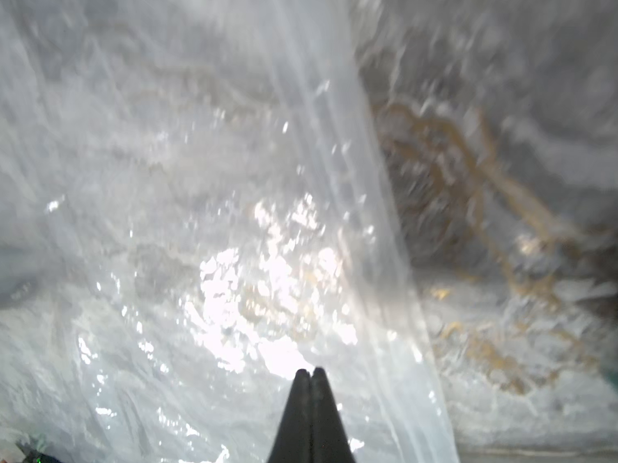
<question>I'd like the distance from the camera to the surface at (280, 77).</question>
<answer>It's about 9.6 cm away.</answer>
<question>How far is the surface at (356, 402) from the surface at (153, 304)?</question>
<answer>They're about 12.8 cm apart.</answer>
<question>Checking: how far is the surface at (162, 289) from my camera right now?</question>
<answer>16.2 cm.</answer>
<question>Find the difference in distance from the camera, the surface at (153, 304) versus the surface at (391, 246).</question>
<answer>The surface at (153, 304) is farther by 6.5 cm.</answer>
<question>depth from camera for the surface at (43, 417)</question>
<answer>32.2 cm from the camera.</answer>
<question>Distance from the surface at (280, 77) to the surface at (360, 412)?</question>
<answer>Estimated: 15.1 cm.</answer>
